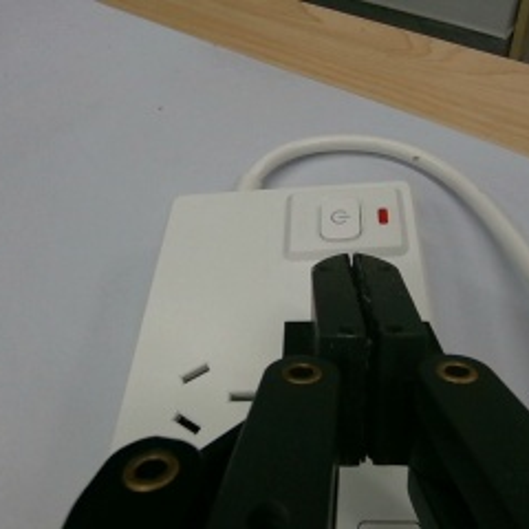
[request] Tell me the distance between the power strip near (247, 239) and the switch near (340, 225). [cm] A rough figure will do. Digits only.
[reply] 3
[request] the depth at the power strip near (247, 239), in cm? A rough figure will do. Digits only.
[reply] 16
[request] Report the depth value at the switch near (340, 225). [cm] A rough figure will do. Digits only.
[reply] 15
